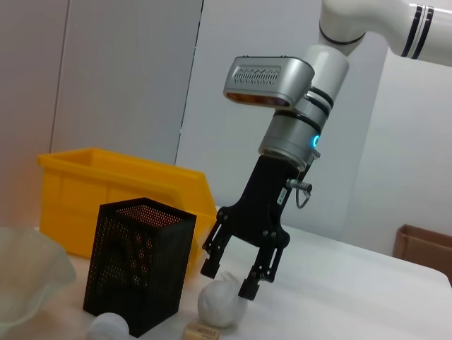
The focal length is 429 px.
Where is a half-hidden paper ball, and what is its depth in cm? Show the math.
Location: (218, 304)
Edges: (208, 285), (237, 323)
Size in pixels = √((237 − 208)² + (323 − 285)²) = 48 px
Actual size ≈ 5.0 cm
Depth = focal length × actual size / size in pixels = 429 × 5.0 / 48 = 44.7 cm
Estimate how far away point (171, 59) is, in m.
0.891
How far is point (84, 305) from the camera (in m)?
0.437
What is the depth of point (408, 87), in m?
2.313
